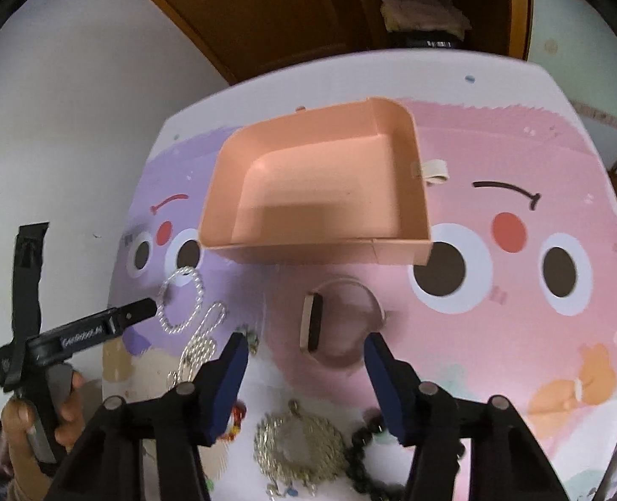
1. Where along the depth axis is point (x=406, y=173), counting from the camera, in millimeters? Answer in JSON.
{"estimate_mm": 200}
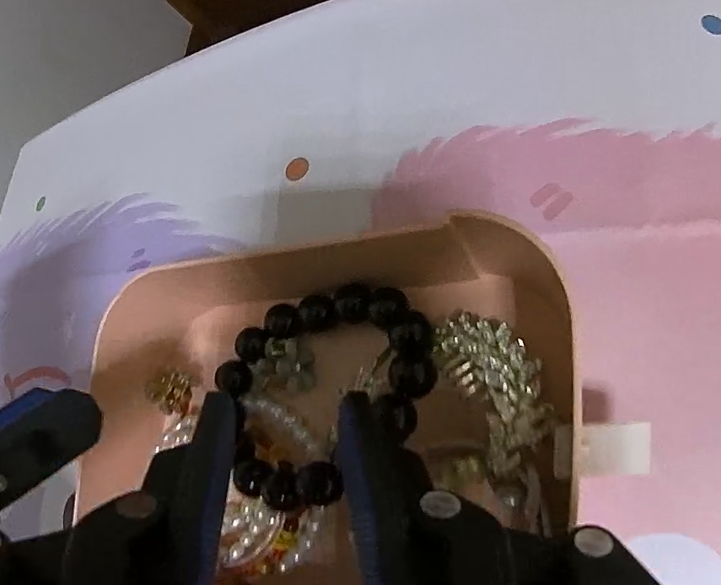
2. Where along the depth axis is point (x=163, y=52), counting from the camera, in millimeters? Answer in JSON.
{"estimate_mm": 1220}
